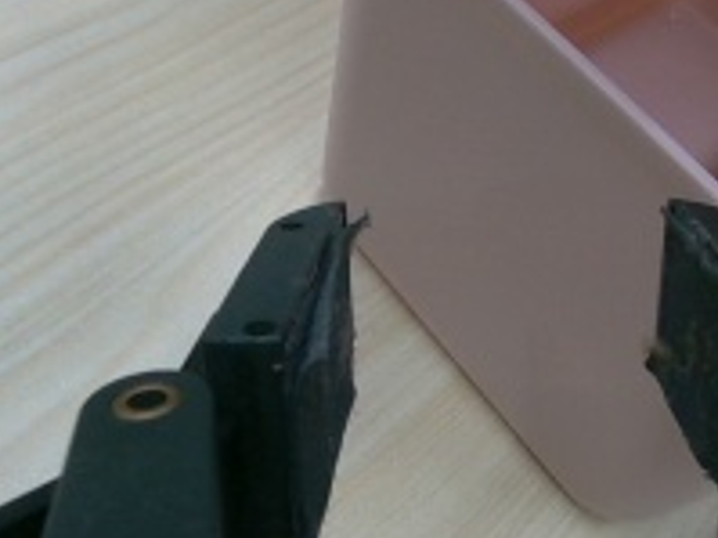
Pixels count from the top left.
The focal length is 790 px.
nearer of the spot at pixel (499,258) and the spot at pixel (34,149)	The spot at pixel (499,258)
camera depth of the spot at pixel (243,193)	10.2 inches
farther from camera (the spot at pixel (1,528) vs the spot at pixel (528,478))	The spot at pixel (528,478)
